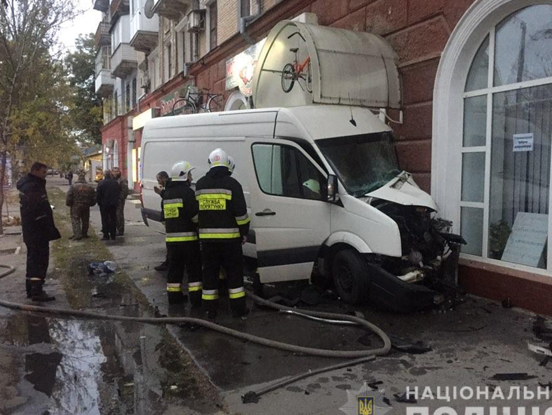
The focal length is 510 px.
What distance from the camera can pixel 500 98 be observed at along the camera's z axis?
639 cm

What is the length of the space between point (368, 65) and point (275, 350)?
463 cm

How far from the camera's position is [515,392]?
3.80 metres

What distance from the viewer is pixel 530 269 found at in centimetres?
586

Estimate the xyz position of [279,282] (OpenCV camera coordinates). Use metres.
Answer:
(0.05, 1.00, 6.84)

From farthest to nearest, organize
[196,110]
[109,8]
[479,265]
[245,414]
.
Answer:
[109,8], [196,110], [479,265], [245,414]

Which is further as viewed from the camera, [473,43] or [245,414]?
[473,43]

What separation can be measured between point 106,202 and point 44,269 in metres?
4.91

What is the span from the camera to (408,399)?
3.69m

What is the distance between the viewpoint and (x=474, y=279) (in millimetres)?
6416

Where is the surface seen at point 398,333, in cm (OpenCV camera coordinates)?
(123, 126, 512)

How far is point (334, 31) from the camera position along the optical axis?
7778 mm

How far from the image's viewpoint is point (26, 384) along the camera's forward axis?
4.12 metres

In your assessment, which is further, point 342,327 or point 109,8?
point 109,8

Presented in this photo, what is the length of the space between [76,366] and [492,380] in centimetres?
348

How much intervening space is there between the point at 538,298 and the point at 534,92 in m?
2.35

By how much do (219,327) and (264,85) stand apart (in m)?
5.69

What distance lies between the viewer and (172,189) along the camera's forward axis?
6.00 m

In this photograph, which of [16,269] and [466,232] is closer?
[466,232]

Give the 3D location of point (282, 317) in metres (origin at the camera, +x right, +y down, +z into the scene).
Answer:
(0.08, 1.24, 5.75)

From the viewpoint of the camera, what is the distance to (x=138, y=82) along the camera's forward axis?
28411 mm

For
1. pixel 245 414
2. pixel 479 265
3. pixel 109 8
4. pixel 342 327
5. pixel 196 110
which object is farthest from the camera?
pixel 109 8

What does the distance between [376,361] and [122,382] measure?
212 centimetres
